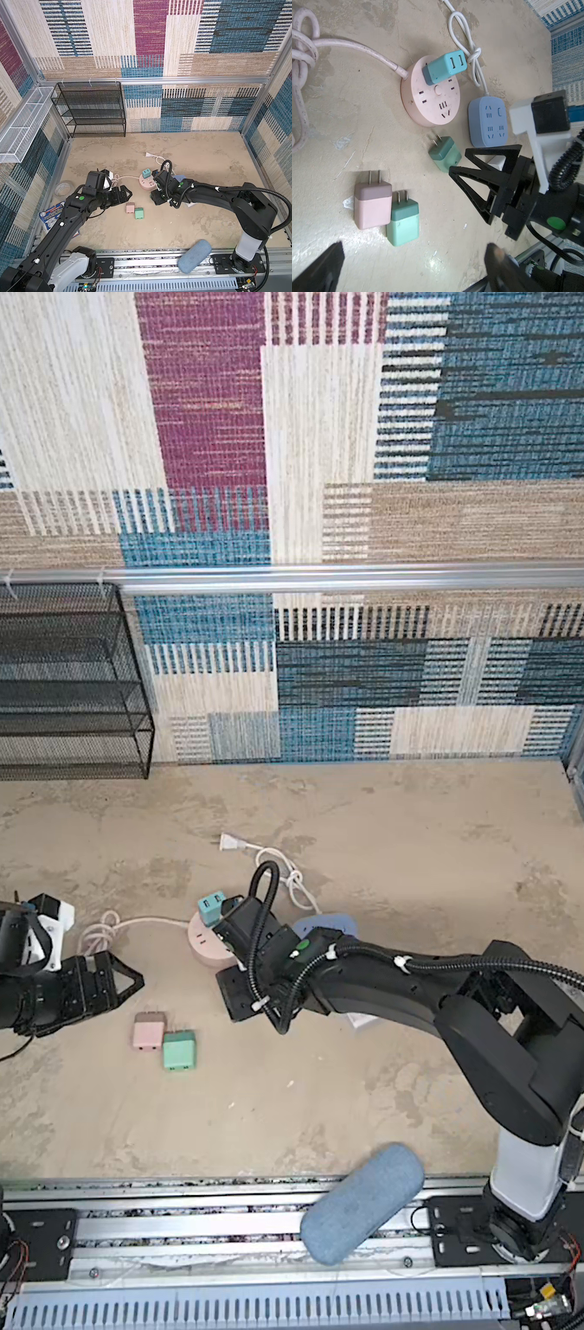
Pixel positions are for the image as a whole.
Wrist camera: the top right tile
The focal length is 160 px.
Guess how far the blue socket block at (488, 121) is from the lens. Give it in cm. Somewhere near 33.8cm.
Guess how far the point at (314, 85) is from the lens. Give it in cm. Somewhere near 16.5cm.
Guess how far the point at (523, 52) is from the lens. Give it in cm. Somewhere near 53.5cm.
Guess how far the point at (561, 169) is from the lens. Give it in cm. Somewhere near 17.5cm.
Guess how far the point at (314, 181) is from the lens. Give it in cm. Somewhere near 16.4cm.
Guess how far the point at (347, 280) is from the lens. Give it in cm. Somewhere near 18.6cm.
